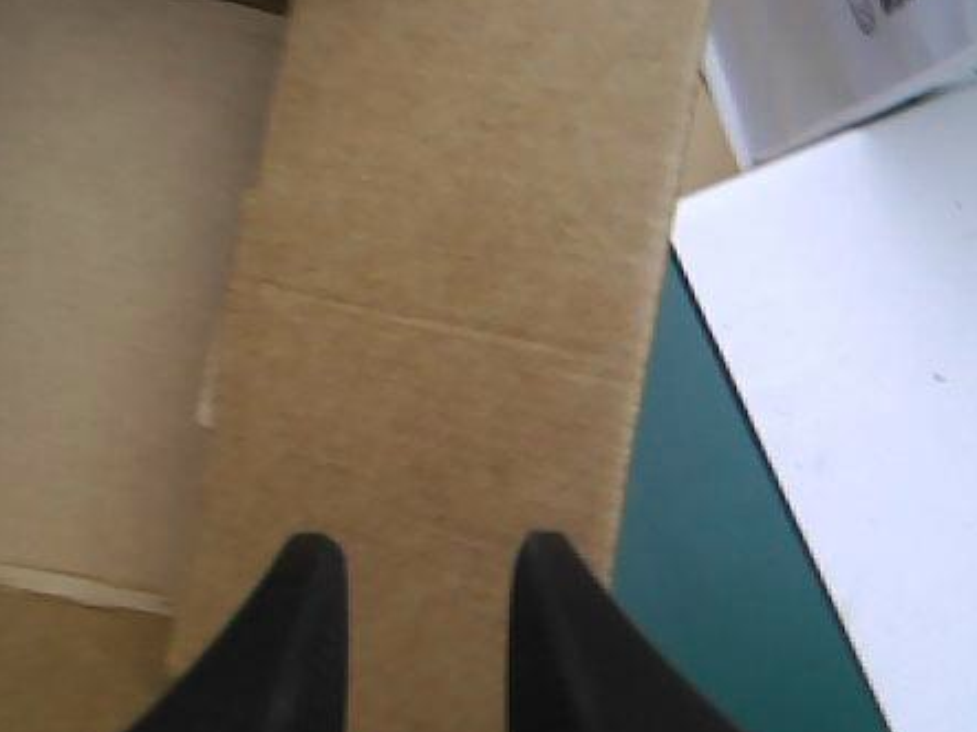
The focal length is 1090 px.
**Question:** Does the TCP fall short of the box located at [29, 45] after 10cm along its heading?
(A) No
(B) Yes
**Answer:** B

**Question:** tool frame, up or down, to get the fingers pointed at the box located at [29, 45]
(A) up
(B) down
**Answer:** A

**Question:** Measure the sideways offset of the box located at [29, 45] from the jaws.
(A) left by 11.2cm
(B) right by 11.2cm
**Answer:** A

